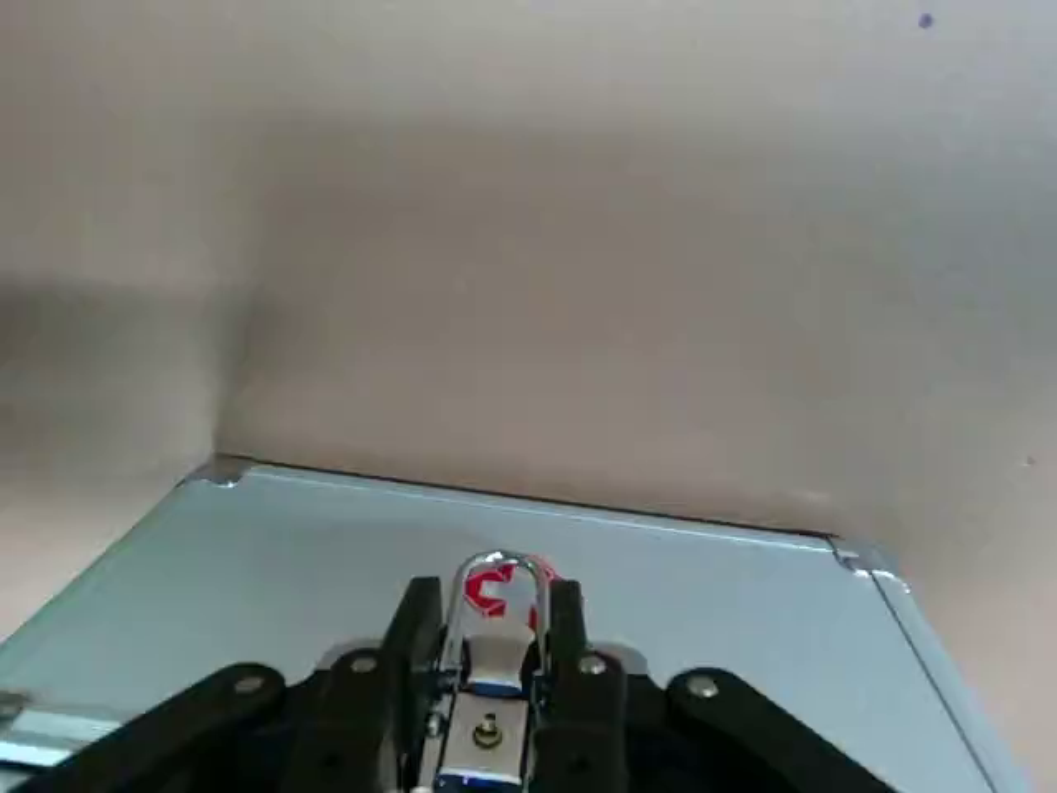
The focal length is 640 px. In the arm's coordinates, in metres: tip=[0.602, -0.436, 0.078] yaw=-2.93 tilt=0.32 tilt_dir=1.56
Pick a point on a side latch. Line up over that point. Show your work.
Side latch: pixel (492, 716)
Going straight down, the gripper lands at: (497, 613)
Error right in the picture ≈ 0.002 m
Error up in the picture ≈ -0.004 m
Picture right, in the arm's axes = (cos(yaw), sin(yaw)) = (cos(-2.93), sin(-2.93)) = (-0.978, -0.210)
Picture up, in the arm's axes = (-sin(yaw), cos(yaw)) = (0.210, -0.978)
Move = error right × picture right + error up × picture up = 0.002 × (-0.978, -0.210) + (-0.004) × (0.210, -0.978) = (-0.003, 0.003) m
Goal = tip + move = (0.602, -0.436) + (-0.003, 0.003) = (0.599, -0.433) m
Distance to move = √((-0.003)² + 0.003²) = 0.004 m
Lined up already (within 0.02 m)? 0.004 < 0.02, so yes
